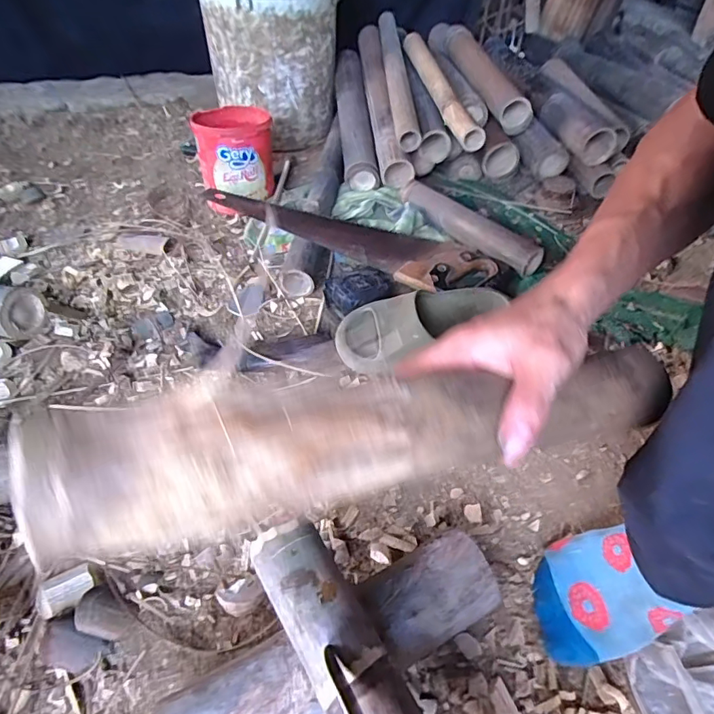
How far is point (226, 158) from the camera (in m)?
0.857
